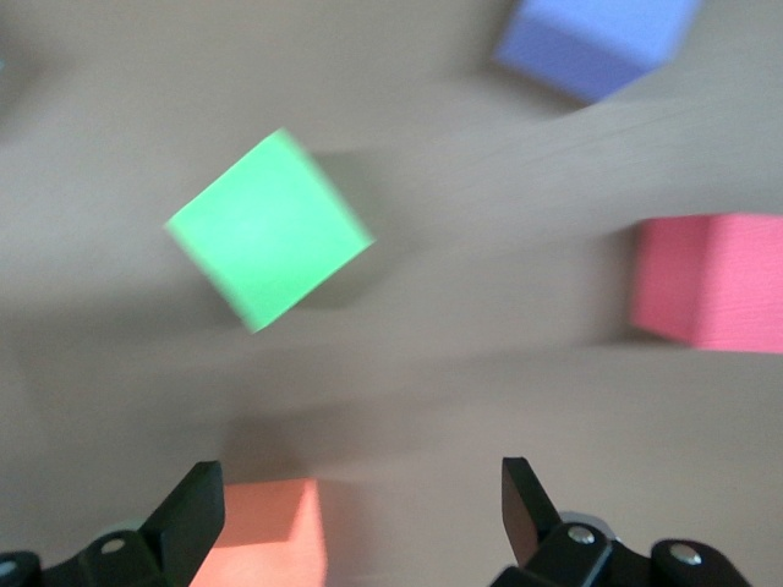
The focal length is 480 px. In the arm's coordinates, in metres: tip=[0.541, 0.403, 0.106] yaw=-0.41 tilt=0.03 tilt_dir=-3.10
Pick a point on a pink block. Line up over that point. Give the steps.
Pink block: at (707, 287)
Going straight down, the gripper lands at: (378, 375)
Gap right in the image ≈ 0.153 m
Gap up in the image ≈ 0.054 m
Image right, in the arm's axes = (cos(yaw), sin(yaw)) = (cos(-0.41), sin(-0.41)) = (0.917, -0.399)
Image up, in the arm's axes = (-sin(yaw), cos(yaw)) = (0.399, 0.917)
Move = gap right * image right + gap up * image up = 0.153 * (0.917, -0.399) + 0.054 * (0.399, 0.917) = (0.162, -0.012) m
Goal = tip + move = (0.541, 0.403) + (0.162, -0.012) = (0.703, 0.391) m
Length of the move = sqrt(0.162^2 + (-0.012)^2) = 0.162 m
Lined up already (within 0.02 m)? 0.162 >= 0.02, so no
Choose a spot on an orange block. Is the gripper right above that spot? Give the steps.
Orange block: at (270, 543)
Going straight down, the gripper lands at: (378, 375)
Gap right in the image ≈ -0.047 m
Gap up in the image ≈ -0.061 m
Image right, in the arm's axes = (cos(yaw), sin(yaw)) = (cos(-0.41), sin(-0.41)) = (0.917, -0.399)
Image up, in the arm's axes = (-sin(yaw), cos(yaw)) = (0.399, 0.917)
Move = gap right * image right + gap up * image up = -0.047 * (0.917, -0.399) + (-0.061) * (0.399, 0.917) = (-0.067, -0.037) m
Goal = tip + move = (0.541, 0.403) + (-0.067, -0.037) = (0.474, 0.366) m
Length of the move = sqrt((-0.067)^2 + (-0.037)^2) = 0.077 m
Lined up (within 0.02 m)? 0.077 >= 0.02, so no
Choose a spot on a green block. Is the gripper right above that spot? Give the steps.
Green block: at (270, 229)
Going straight down, the gripper lands at: (378, 375)
Gap right in the image ≈ -0.041 m
Gap up in the image ≈ 0.082 m
Image right, in the arm's axes = (cos(yaw), sin(yaw)) = (cos(-0.41), sin(-0.41)) = (0.917, -0.399)
Image up, in the arm's axes = (-sin(yaw), cos(yaw)) = (0.399, 0.917)
Move = gap right * image right + gap up * image up = -0.041 * (0.917, -0.399) + 0.082 * (0.399, 0.917) = (-0.005, 0.092) m
Goal = tip + move = (0.541, 0.403) + (-0.005, 0.092) = (0.536, 0.495) m
Length of the move = sqrt((-0.005)^2 + 0.092^2) = 0.092 m
Lined up (within 0.02 m)? 0.092 >= 0.02, so no
